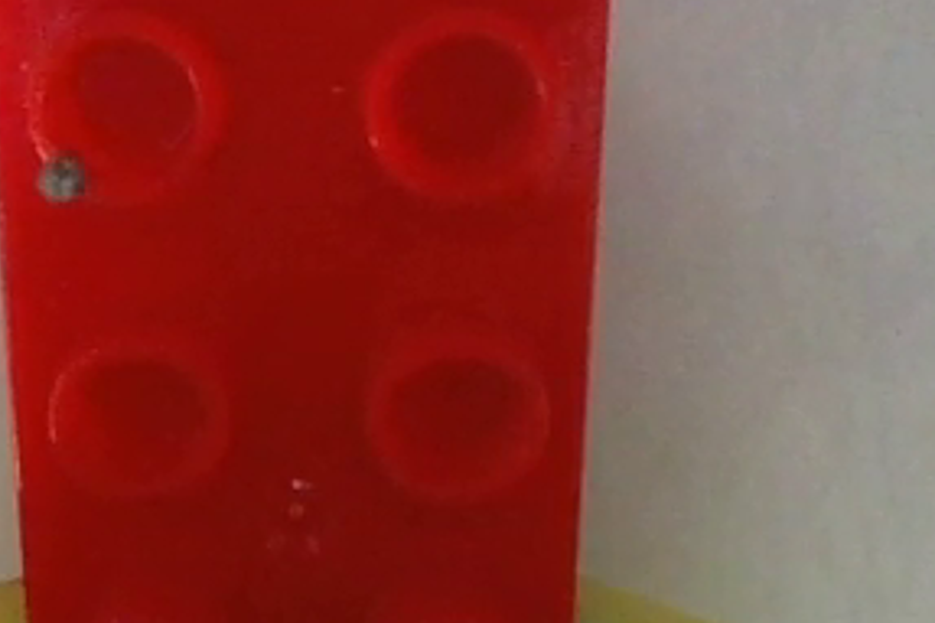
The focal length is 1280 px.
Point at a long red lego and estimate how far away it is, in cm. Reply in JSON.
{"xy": [298, 145], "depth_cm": 6.2}
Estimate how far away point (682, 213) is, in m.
0.086
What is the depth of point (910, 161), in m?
0.084
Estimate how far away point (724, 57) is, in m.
0.083
